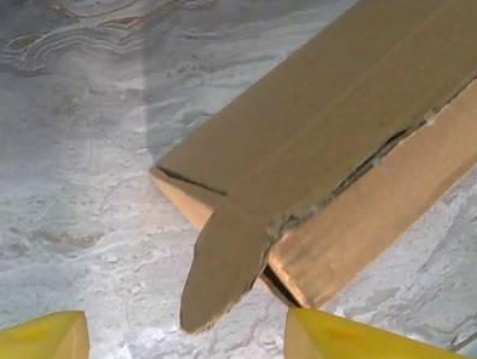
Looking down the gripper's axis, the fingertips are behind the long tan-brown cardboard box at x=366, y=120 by 4.6 cm.
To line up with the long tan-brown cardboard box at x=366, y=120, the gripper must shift right.
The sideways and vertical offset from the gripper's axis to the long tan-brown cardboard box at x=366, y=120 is 4.7 cm to the right and 2.8 cm up.
